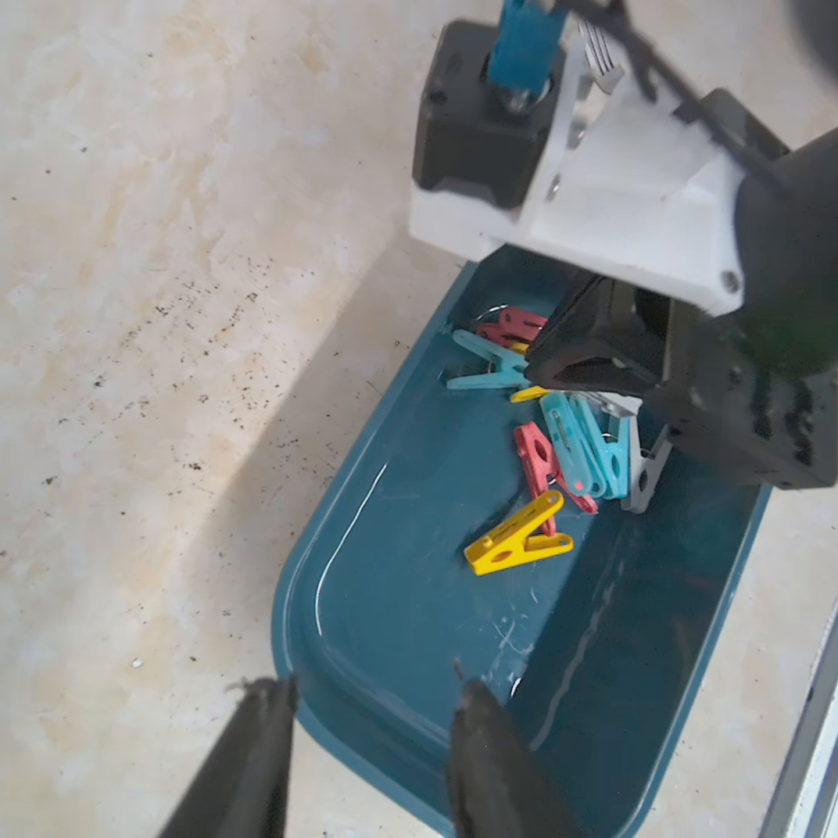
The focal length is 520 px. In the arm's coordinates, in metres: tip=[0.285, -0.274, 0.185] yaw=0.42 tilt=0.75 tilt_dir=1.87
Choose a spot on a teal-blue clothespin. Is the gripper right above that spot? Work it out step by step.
Teal-blue clothespin: pixel (504, 377)
Where the gripper would land: (315, 602)
Gap right in the image ≈ 0.099 m
Gap up in the image ≈ 0.105 m
Image right, in the arm's axes = (cos(yaw), sin(yaw)) = (cos(0.42), sin(0.42)) = (0.913, 0.408)
Image up, in the arm's axes = (-sin(yaw), cos(yaw)) = (-0.408, 0.913)
Move = gap right × image right + gap up × image up = 0.099 × (0.913, 0.408) + 0.105 × (-0.408, 0.913) = (0.048, 0.136) m
Goal = tip + move = (0.285, -0.274) + (0.048, 0.136) = (0.333, -0.138) m
Distance to move = √(0.048² + 0.136²) = 0.144 m
Lined up (within 0.02 m)? 0.144 ≥ 0.02, so no
